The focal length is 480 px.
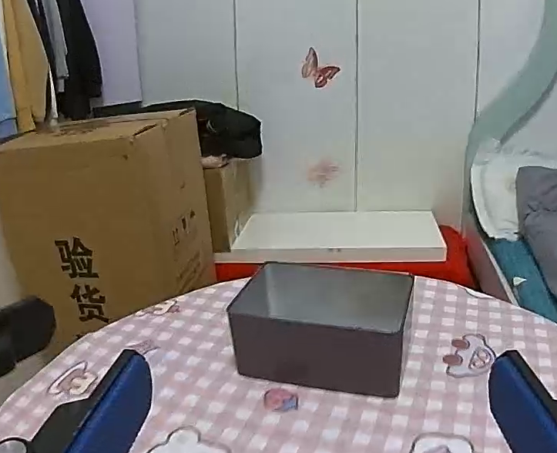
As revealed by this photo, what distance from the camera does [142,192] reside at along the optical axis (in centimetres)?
93.7

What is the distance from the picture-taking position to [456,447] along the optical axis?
299mm

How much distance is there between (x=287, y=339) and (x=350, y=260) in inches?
39.64

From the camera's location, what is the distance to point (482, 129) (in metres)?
1.424

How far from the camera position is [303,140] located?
1.569 metres

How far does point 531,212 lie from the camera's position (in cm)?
115.6

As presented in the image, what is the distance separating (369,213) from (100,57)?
3.488 feet

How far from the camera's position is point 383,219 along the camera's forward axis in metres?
1.534

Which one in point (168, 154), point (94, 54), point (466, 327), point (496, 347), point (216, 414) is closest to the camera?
point (216, 414)

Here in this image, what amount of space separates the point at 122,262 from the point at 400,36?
3.472 ft

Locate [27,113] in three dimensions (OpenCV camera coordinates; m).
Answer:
(-0.683, -0.302, 1.138)

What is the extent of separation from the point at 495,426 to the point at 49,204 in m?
0.976

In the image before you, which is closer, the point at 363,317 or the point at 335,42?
the point at 363,317

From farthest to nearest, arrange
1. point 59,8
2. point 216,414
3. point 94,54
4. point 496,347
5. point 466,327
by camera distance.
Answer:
1. point 94,54
2. point 59,8
3. point 466,327
4. point 496,347
5. point 216,414

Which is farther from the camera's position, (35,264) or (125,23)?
(125,23)

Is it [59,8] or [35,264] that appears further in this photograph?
[59,8]

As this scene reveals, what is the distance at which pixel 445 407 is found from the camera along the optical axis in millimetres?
339

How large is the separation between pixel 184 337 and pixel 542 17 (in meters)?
1.467

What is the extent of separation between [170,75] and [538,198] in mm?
1231

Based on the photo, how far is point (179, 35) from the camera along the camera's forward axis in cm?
149.6

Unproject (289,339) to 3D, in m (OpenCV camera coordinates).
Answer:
(0.008, 0.088, 0.367)

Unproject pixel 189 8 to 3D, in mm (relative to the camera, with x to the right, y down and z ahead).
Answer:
(-305, -721, 1456)

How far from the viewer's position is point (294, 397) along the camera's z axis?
14.58 inches
